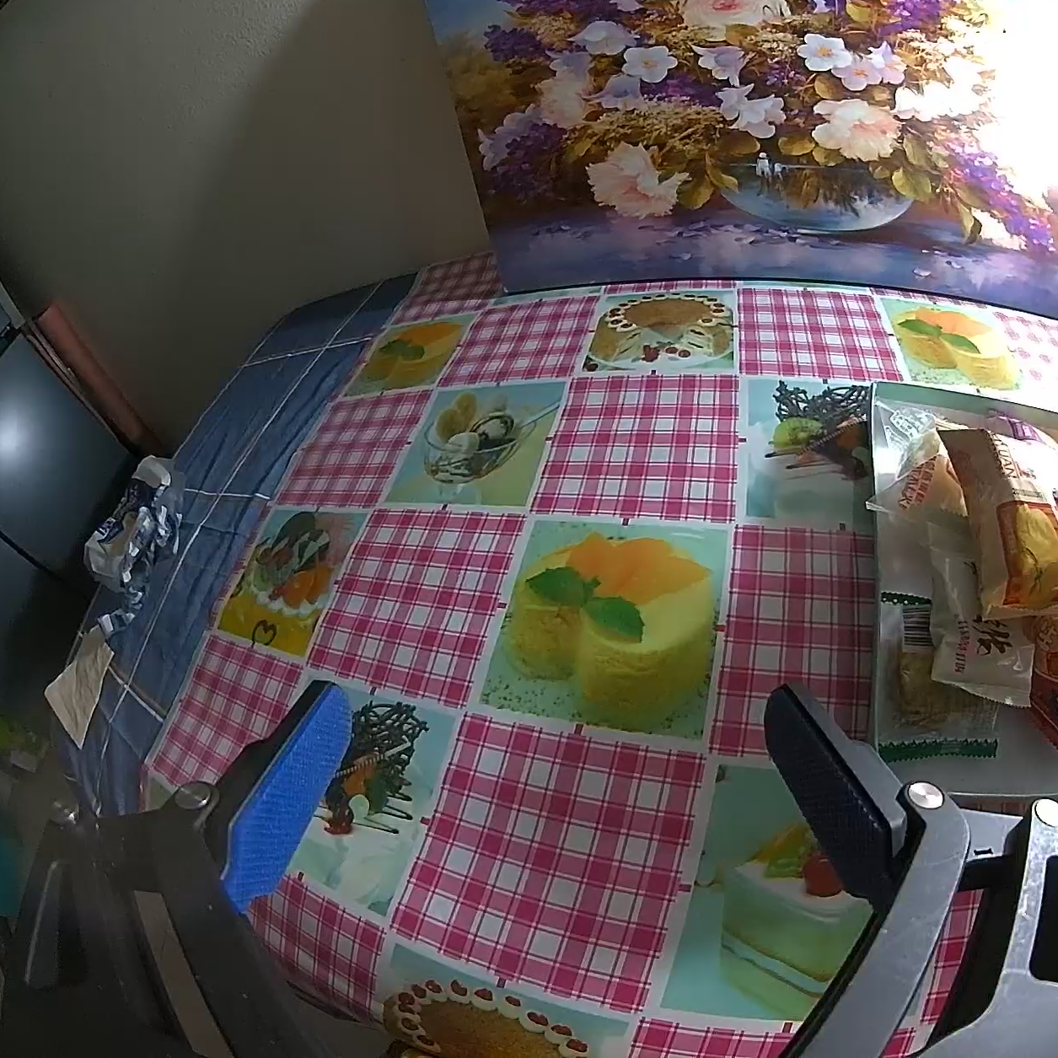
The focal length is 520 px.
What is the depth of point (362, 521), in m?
0.36
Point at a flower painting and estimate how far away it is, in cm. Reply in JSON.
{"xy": [657, 120], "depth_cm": 32.2}
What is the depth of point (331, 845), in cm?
22.7
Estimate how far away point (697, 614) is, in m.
0.25
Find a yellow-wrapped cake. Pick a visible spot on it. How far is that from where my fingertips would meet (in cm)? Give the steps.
Where the fingertips would meet: at (553, 675), depth ≈ 13.1 cm
Yellow-wrapped cake: at (620, 618), depth ≈ 26.2 cm
Ahead = object depth − fingertip depth = 26.2 − 13.1 = 13.1 cm
Right of the fingertips ≈ 3.4 cm
Down from the fingertips ≈ 0.5 cm
Total distance = √(ahead² + right² + down²) = √(13.1² + 3.4² + 0.5²) = 13.5 cm
